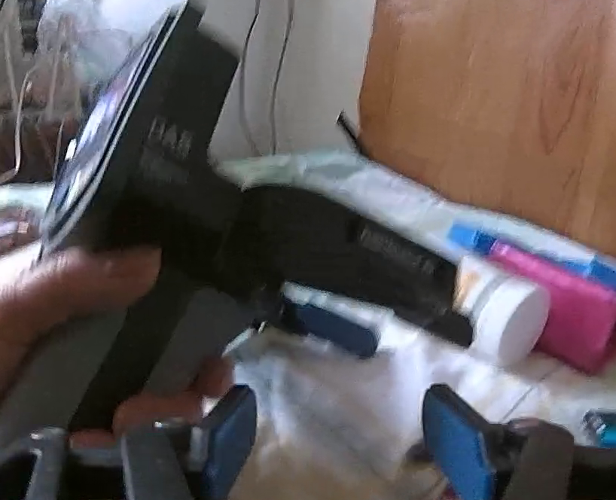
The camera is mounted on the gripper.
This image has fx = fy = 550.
| straight-line distance pixel x=370, y=103 to pixel x=487, y=172 (cm) | 20 |
| straight-line distance pixel x=314, y=428 to pixel x=170, y=324 (cm) | 9 |
| straight-line distance pixel x=393, y=256 to pixel x=461, y=295 (cm) | 13 |
| pixel x=314, y=428 range from camera (cm) | 24 |
